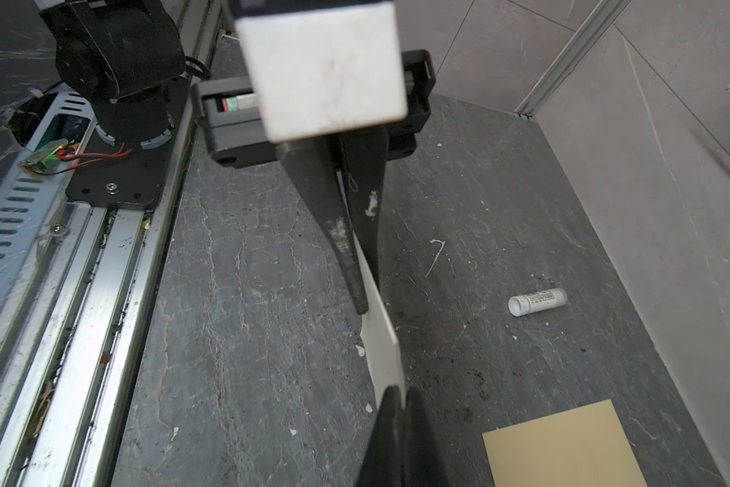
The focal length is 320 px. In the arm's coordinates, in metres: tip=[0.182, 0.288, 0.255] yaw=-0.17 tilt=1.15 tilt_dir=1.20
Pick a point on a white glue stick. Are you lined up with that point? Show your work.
White glue stick: at (545, 299)
Where the gripper would land if lowered vertically: (285, 450)
Offset right in the picture ≈ 0.318 m
Offset up in the picture ≈ 0.167 m
Picture right, in the arm's axes = (cos(yaw), sin(yaw)) = (cos(-0.17), sin(-0.17)) = (0.986, -0.169)
Picture up, in the arm's axes = (-sin(yaw), cos(yaw)) = (0.169, 0.986)
Move = offset right × picture right + offset up × picture up = 0.318 × (0.986, -0.169) + 0.167 × (0.169, 0.986) = (0.342, 0.111) m
New position = tip + move = (0.182, 0.288) + (0.342, 0.111) = (0.524, 0.399) m
Length of the move = √(0.342² + 0.111²) = 0.360 m
Lined up (within 0.02 m)? 0.360 ≥ 0.02, so no
